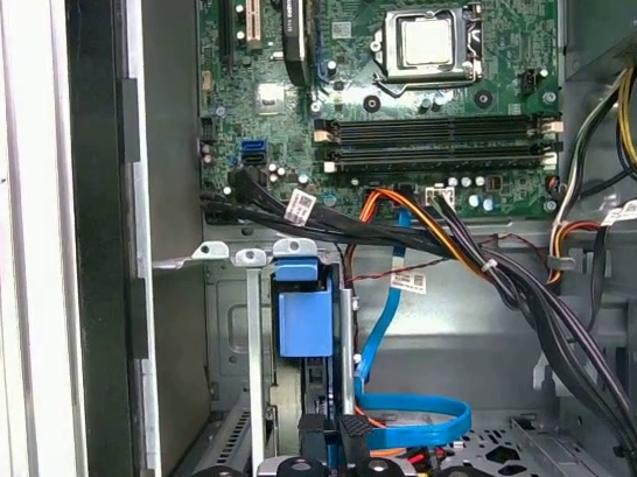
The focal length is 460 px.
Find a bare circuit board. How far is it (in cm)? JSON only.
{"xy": [349, 83], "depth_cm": 32.0}
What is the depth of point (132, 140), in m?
0.177
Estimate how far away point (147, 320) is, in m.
0.181
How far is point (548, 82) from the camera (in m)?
0.310
